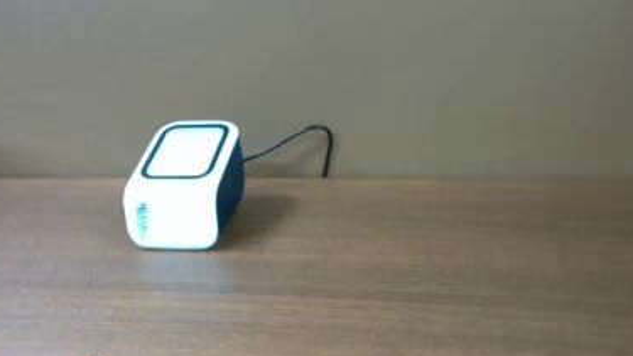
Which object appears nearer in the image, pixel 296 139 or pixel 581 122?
pixel 581 122

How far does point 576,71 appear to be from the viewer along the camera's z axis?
540 mm

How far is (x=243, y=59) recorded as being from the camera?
24.19 inches

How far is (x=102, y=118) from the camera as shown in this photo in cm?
68.5

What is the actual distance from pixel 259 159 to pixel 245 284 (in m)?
0.231

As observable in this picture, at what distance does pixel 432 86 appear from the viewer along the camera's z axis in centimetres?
58.0

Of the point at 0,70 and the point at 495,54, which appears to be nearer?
the point at 495,54

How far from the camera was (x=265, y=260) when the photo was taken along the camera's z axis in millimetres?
492

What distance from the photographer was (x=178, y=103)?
654mm

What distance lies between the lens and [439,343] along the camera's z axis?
1.205 ft

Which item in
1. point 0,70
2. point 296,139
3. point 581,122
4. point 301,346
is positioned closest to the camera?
point 301,346

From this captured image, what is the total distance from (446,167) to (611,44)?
0.698 feet

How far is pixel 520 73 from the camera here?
55.4cm

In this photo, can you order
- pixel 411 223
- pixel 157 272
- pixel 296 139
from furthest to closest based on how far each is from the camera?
pixel 296 139
pixel 411 223
pixel 157 272

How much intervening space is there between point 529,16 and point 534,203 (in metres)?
0.188

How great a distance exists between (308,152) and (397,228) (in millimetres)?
171

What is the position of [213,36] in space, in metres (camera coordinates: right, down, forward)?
(-0.109, -0.153, 0.611)

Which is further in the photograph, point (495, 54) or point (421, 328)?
point (495, 54)

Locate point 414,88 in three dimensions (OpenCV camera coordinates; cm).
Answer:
(10.6, -9.6, 58.6)

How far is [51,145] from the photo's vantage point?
0.717 metres

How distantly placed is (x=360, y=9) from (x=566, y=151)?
0.270m

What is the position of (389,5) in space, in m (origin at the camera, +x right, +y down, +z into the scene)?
(0.075, -0.175, 0.556)

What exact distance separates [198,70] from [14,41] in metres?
0.218
